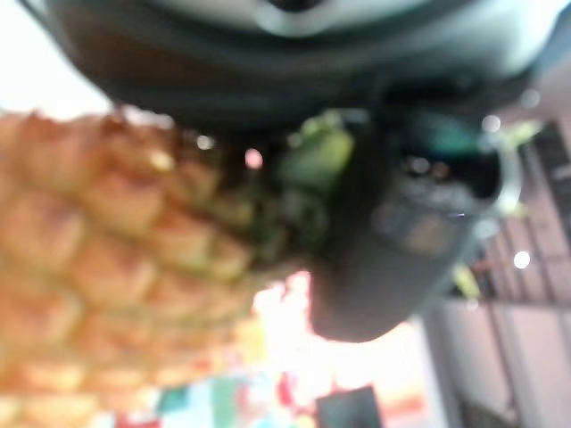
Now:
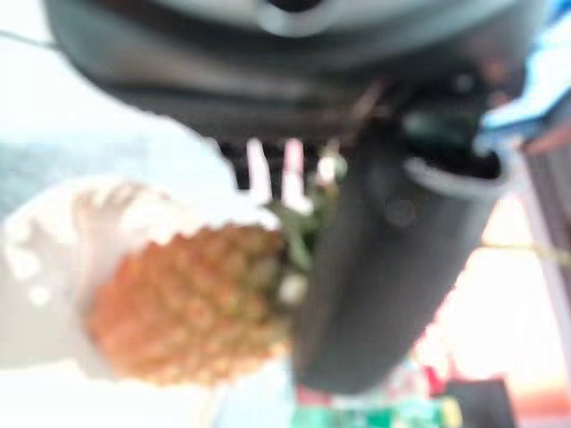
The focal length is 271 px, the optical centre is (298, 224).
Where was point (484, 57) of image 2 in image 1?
on the gripper
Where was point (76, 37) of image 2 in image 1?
on the gripper
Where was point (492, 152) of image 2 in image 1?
on the gripper
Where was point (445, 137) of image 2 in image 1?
on the gripper
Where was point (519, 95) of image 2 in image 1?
on the gripper
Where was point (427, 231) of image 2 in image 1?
moved
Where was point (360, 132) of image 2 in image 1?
on the gripper
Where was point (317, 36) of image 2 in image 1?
on the gripper
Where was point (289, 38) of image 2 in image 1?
on the gripper
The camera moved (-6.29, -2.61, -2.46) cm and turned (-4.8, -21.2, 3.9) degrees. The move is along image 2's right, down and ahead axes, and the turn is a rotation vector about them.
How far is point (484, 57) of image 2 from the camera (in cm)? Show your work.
Match in image 1: it moves with the camera, so can't triangulate
Depth ≈ 4.4 cm
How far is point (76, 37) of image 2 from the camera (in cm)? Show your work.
Match in image 1: it moves with the camera, so can't triangulate
Depth ≈ 4.3 cm
